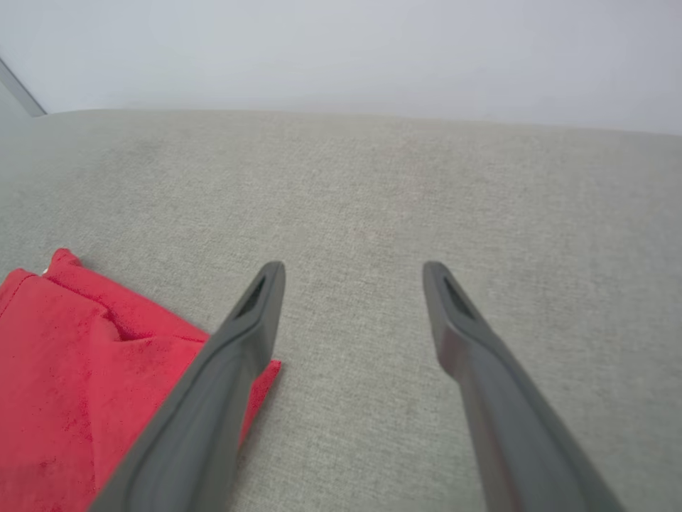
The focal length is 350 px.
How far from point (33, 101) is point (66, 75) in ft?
0.706

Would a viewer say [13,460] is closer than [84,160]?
Yes

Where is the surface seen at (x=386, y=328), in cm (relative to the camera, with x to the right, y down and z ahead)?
(2.7, 4.4, 20.8)

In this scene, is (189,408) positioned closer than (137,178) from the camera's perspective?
Yes

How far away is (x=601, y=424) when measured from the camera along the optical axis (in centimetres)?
16.3

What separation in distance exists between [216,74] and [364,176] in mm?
466

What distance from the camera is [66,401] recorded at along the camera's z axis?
0.188 meters

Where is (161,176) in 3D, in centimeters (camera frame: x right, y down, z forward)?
(-18.3, -8.2, 35.2)

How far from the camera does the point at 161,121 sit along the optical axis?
45.7cm

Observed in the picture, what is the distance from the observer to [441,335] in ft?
0.281

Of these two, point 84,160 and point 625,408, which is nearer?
point 625,408

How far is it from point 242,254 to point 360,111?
1.335 feet

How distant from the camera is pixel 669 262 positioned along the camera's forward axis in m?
0.211

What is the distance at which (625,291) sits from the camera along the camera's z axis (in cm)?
20.3

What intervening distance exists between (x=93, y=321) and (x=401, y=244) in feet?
0.683

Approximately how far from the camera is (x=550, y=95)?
0.462 m

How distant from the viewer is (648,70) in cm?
40.0

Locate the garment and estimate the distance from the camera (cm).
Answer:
[37,399], 18.9 cm
